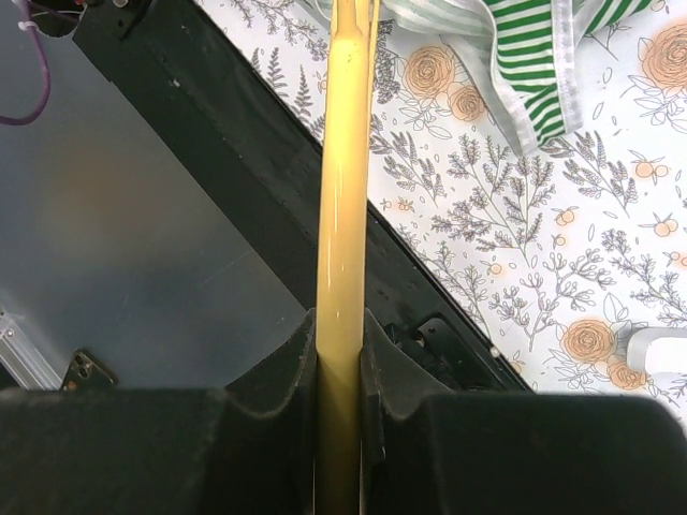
1. i need the depth for the spot at pixel (471, 363)
385 mm
2. distance camera the spot at pixel (71, 155)
487 mm
3. How far away does the spot at pixel (5, 204) sit from the point where this was shot?
544 mm
4. Say the depth of the spot at pixel (269, 383).
82 mm
5. what depth is the spot at pixel (584, 247) at
334 mm
6. Say the depth of the spot at pixel (608, 282).
335 mm
7. Depth reading at the spot at pixel (510, 101)?
289 mm
8. how far the spot at pixel (5, 204) from the spot at pixel (71, 155)
145 mm
